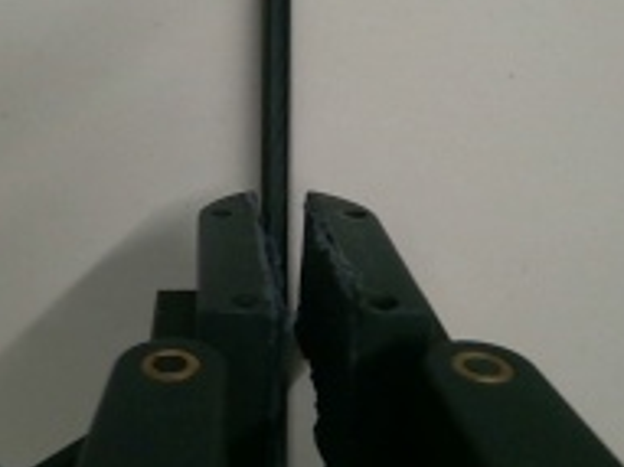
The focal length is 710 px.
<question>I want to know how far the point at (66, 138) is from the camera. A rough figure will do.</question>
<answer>0.12 metres.</answer>
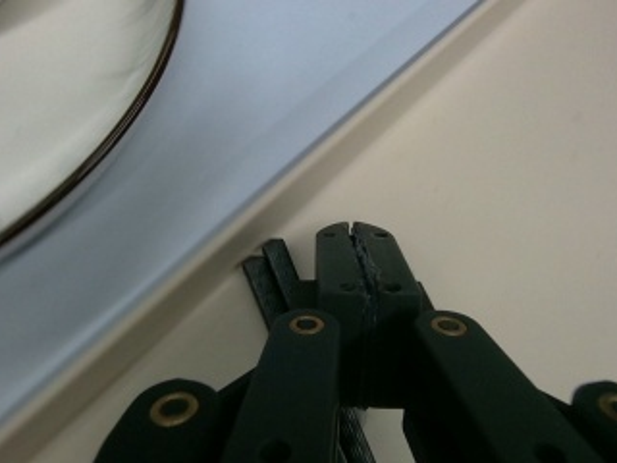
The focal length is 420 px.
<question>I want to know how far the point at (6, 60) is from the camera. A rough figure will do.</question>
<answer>0.12 metres.</answer>
